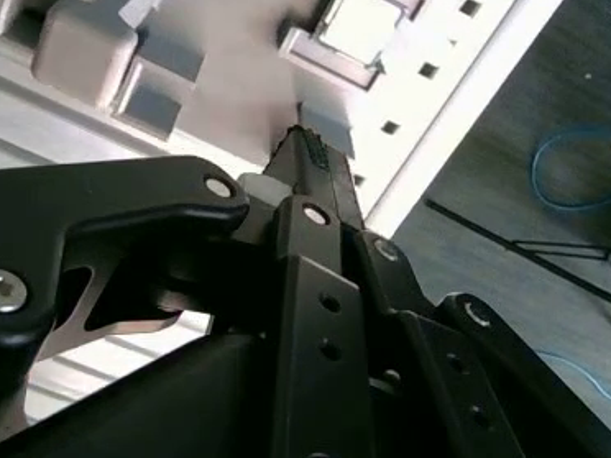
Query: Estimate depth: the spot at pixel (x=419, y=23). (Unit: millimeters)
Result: 348
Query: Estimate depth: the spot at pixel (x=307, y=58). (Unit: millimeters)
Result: 348
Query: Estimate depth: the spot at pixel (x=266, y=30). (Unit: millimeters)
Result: 349
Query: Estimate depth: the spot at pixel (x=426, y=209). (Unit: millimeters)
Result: 1432
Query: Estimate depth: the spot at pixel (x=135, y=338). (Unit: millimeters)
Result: 481
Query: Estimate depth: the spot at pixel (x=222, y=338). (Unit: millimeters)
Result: 90
